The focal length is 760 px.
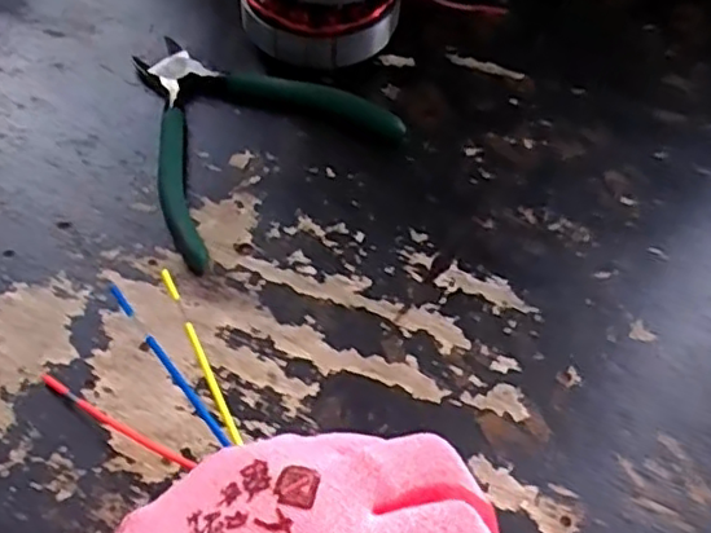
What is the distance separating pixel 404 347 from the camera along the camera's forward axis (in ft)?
1.110

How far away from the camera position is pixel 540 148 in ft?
1.321

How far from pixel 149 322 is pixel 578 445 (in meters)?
0.190

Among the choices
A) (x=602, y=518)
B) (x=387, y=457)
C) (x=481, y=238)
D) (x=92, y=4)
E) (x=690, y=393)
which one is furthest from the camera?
(x=92, y=4)

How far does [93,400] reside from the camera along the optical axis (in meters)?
0.317

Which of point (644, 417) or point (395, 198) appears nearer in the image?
point (644, 417)

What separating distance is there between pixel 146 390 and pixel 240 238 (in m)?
0.086

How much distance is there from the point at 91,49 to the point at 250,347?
0.701 ft

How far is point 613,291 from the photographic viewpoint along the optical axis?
14.03 inches

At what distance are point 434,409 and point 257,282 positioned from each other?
0.099 m

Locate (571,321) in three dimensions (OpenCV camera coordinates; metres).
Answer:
(0.096, 0.024, 0.347)

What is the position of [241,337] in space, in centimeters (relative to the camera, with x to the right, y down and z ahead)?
(-5.1, 3.1, 33.7)

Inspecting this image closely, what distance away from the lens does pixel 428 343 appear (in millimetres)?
339

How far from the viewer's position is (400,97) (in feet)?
1.385

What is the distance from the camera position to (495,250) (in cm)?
36.9

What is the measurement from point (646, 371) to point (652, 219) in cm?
8.4

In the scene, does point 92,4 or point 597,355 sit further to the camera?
point 92,4

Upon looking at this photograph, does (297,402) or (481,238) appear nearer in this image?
(297,402)

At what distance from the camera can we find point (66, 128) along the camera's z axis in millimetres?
393

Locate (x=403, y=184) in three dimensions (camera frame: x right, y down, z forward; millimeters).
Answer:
(24, -42, 392)

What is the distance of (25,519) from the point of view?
0.286m

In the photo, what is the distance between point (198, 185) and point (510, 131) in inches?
6.54

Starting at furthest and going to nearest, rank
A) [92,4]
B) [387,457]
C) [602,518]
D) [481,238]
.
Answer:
1. [92,4]
2. [481,238]
3. [602,518]
4. [387,457]
